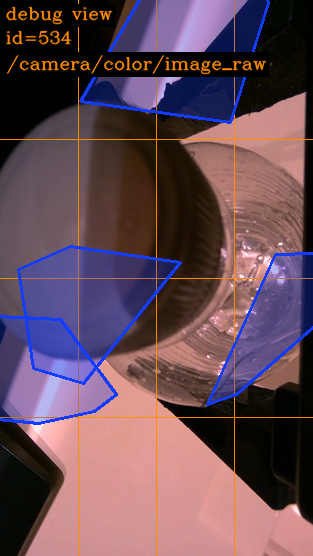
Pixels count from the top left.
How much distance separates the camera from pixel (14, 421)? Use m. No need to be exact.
0.25 m
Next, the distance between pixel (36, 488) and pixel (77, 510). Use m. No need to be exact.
0.04 m
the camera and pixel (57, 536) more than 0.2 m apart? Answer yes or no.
Yes
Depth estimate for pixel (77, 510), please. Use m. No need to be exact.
0.24 m
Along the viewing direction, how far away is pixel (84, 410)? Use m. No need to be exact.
0.24 m
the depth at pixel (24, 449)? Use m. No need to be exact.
0.25 m
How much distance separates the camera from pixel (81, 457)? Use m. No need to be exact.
0.24 m
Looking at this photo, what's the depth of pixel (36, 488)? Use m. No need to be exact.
0.23 m
